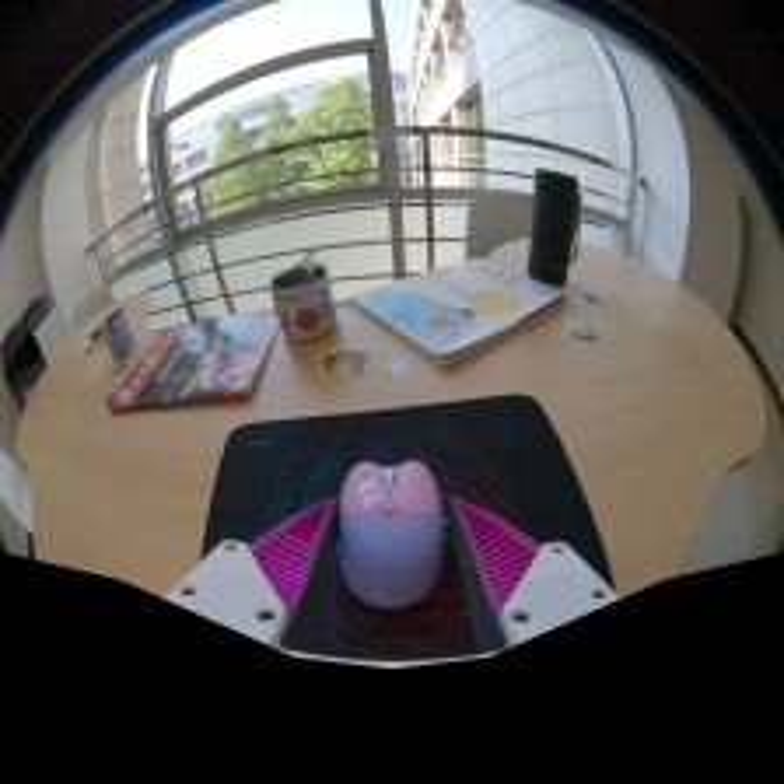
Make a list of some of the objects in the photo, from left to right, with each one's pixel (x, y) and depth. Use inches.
- red magazine: [208, 358]; 14.3 in
- potted plant: [302, 295]; 12.5 in
- small sticker: [351, 362]; 13.3 in
- small sticker: [400, 365]; 12.9 in
- white illustrated book: [449, 313]; 15.1 in
- white chair: [495, 218]; 39.9 in
- black mouse pad: [502, 456]; 9.1 in
- black cylindrical speaker: [558, 197]; 14.5 in
- small sticker: [579, 330]; 14.4 in
- small sticker: [603, 320]; 15.2 in

